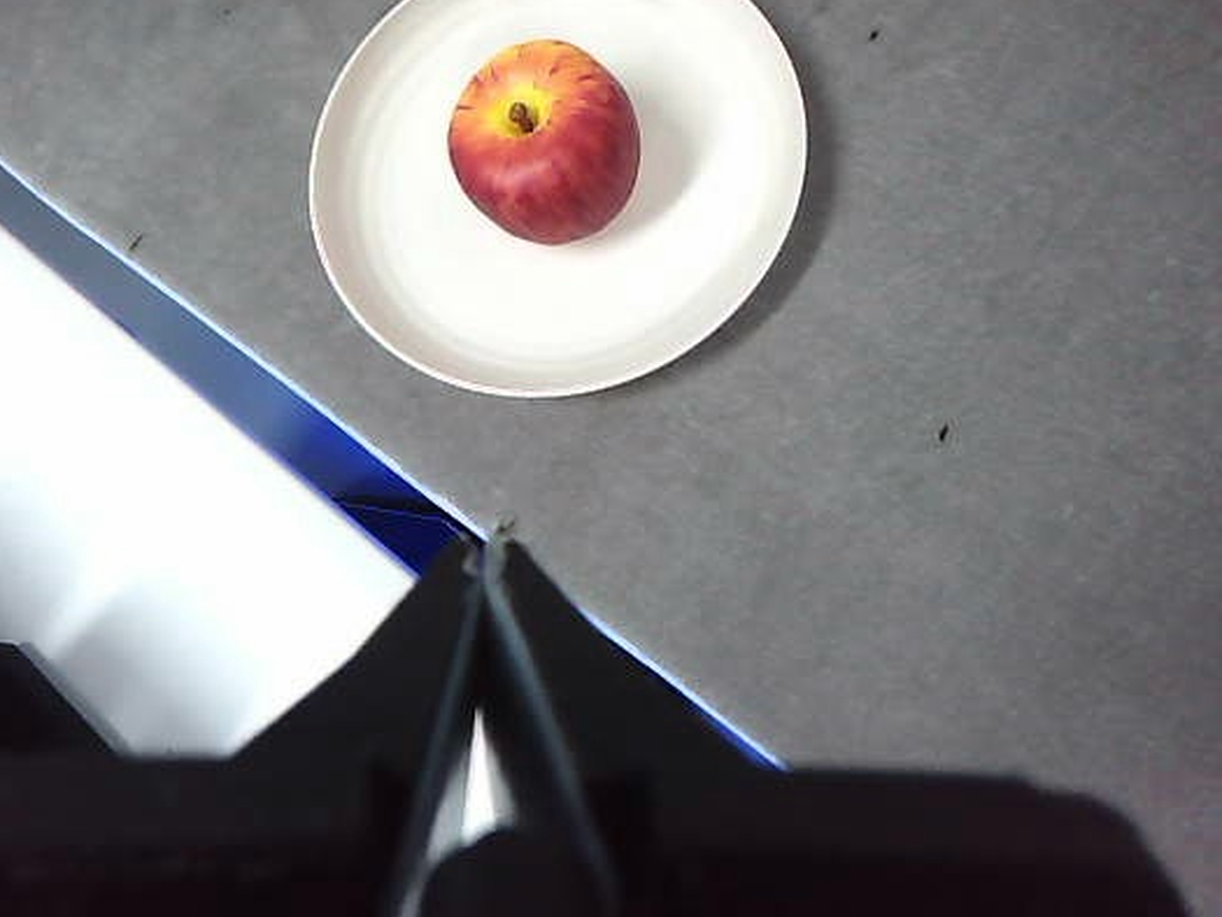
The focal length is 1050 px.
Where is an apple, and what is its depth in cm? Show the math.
Pixel: (541, 138)
Endpoints: (478, 74), (616, 212)
Apparent size = √((616 − 478)² + (212 − 74)²) = 195 px
Actual size ≈ 7.2 cm
Distance from the camera = focal length × actual size / apparent size = 1050 × 7.2 / 195 = 38.8 cm
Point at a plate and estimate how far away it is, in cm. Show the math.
Pixel: (494, 313)
Endpoints: (310, 165), (804, 165)
Apparent size = 804 − 310 = 494 px
Actual size ≈ 19.8 cm
Distance from the camera = focal length × actual size / apparent size = 1050 × 19.8 / 494 = 42.1 cm
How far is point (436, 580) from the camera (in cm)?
11.4
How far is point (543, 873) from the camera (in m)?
0.080
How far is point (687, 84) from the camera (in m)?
0.429
